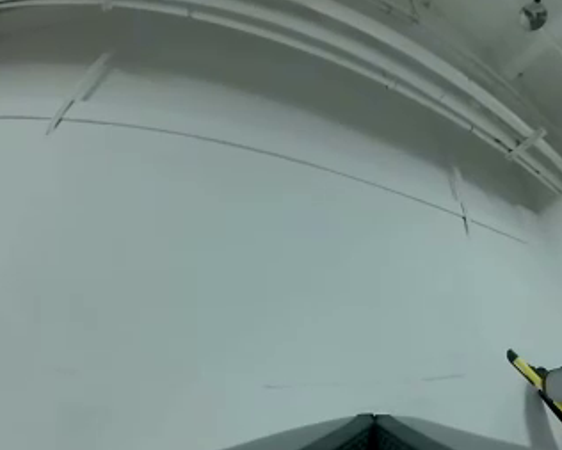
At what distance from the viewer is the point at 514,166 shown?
228.3cm

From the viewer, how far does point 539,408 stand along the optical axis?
0.903 metres

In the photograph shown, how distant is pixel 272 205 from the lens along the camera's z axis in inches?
48.49

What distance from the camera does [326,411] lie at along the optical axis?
0.816 meters

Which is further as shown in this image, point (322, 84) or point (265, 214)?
point (322, 84)

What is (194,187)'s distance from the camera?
119.5 cm

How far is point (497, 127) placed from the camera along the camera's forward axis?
1509 millimetres

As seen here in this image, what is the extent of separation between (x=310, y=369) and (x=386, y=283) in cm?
53.6

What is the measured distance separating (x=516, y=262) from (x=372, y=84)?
1.824m

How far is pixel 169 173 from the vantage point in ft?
3.952

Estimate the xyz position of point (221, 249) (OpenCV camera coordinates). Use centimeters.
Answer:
(-23.1, 9.2, 107.8)

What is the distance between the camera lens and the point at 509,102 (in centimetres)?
186.8

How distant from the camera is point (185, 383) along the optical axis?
807mm

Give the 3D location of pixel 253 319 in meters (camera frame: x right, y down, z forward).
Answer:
(-0.111, 0.335, 0.959)

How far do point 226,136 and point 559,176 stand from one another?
8.981 feet

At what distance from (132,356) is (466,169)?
2.410 metres

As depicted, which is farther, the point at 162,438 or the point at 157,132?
the point at 157,132

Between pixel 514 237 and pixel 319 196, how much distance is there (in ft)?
5.585

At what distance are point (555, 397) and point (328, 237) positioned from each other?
111.4 centimetres

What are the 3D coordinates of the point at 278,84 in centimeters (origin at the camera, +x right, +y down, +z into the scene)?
(-5.0, -88.1, 171.3)

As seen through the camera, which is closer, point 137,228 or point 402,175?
point 137,228
